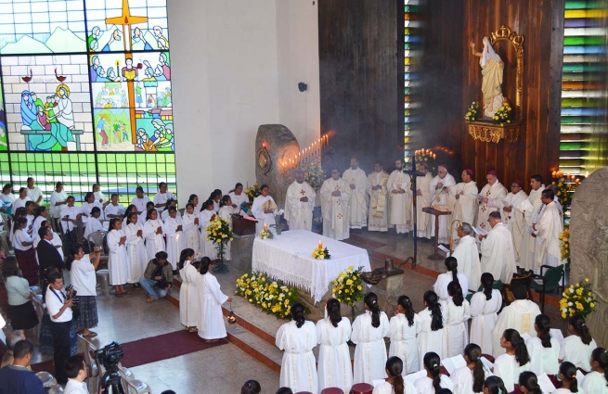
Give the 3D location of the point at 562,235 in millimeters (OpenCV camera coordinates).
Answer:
(3863, 570, 11258)

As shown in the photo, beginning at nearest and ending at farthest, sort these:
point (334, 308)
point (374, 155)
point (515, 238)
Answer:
point (334, 308), point (515, 238), point (374, 155)

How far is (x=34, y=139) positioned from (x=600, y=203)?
14.0 metres

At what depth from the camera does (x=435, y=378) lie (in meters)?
7.60

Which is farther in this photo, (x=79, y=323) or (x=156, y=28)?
(x=156, y=28)

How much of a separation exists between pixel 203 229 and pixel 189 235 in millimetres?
308

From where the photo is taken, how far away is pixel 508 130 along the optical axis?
13.6 metres

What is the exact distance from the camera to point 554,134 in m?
13.2

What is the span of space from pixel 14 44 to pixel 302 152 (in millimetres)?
7628

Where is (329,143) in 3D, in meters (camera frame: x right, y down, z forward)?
(0.59, -1.21, 16.94)

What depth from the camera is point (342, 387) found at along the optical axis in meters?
9.48

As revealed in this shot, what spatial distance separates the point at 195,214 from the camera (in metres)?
15.0

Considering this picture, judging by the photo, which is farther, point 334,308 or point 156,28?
point 156,28

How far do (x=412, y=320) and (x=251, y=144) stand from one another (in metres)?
9.98

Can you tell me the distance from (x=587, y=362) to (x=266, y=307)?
16.8ft

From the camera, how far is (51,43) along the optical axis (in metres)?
18.4

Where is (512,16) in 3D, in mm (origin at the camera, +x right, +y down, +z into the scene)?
(3782, -3278, 13617)

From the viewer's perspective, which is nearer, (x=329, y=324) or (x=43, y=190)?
(x=329, y=324)

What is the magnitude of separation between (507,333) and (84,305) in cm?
669

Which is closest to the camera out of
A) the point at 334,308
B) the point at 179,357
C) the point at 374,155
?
the point at 334,308

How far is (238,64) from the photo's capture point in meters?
18.1

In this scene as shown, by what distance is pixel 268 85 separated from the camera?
18.5 m

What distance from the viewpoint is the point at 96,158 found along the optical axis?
18.7m
